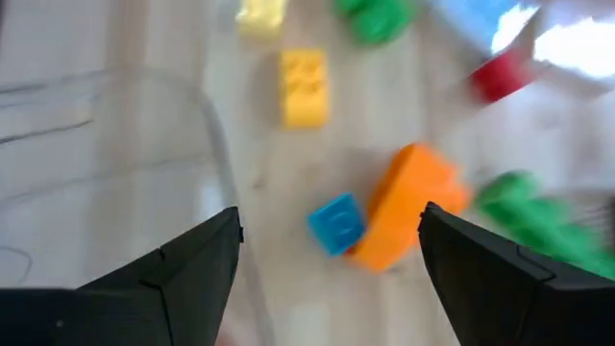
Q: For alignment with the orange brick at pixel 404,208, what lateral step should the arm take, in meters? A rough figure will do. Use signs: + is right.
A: 0.06
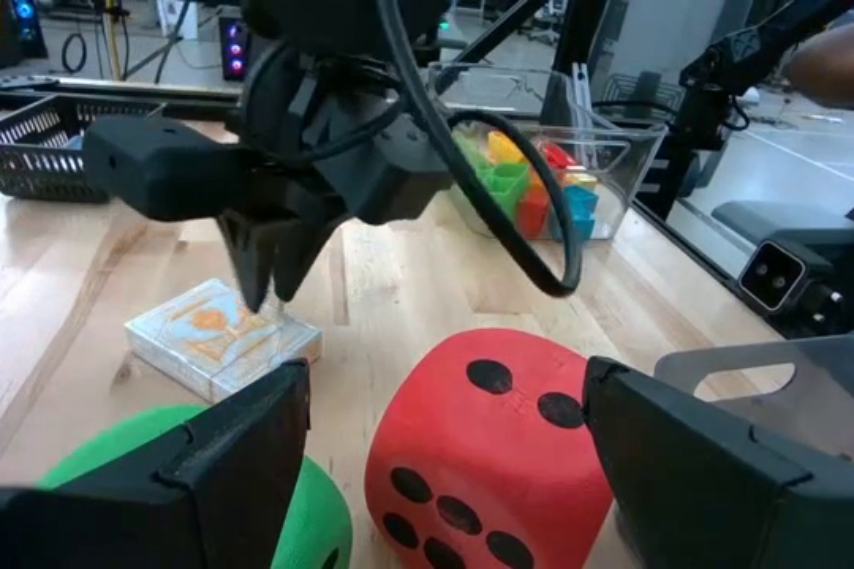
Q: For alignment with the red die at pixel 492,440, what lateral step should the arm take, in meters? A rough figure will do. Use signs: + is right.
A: 0.02
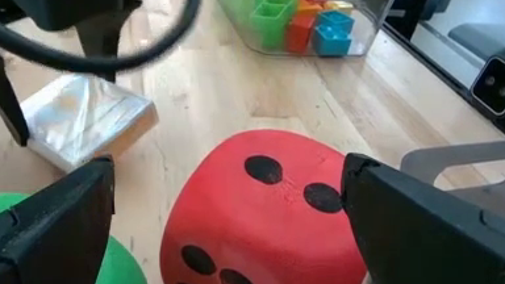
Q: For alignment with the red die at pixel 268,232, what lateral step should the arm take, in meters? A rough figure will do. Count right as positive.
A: 0.02
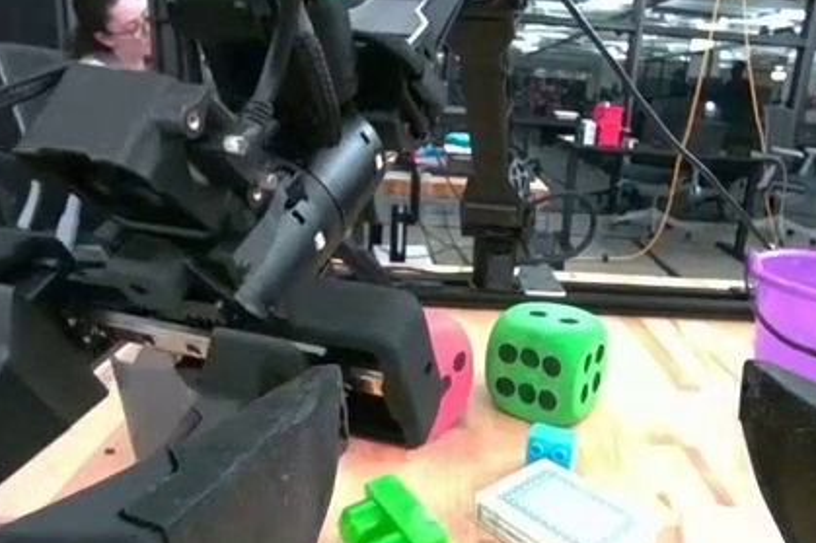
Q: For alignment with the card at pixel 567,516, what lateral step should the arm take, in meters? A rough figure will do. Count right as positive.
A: 0.03
